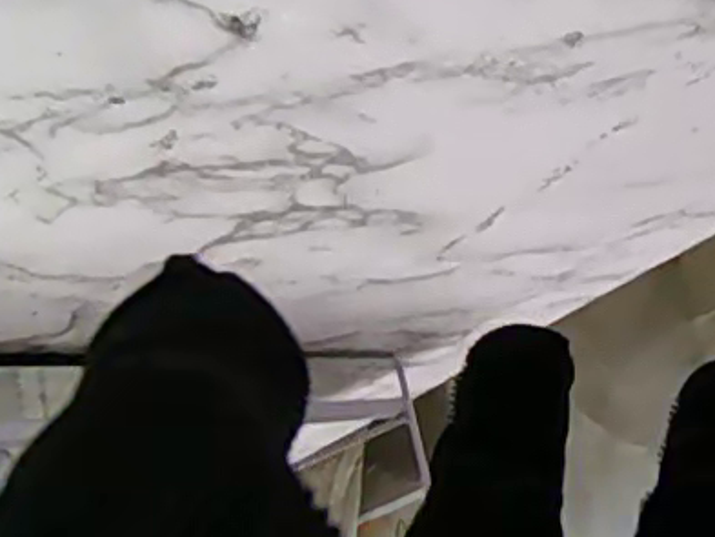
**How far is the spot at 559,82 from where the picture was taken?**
about 28.6 centimeters

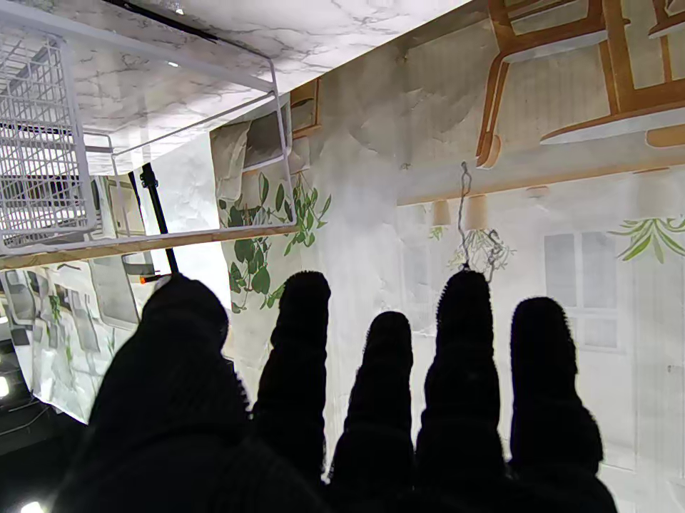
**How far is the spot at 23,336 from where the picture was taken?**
about 275.4 centimeters

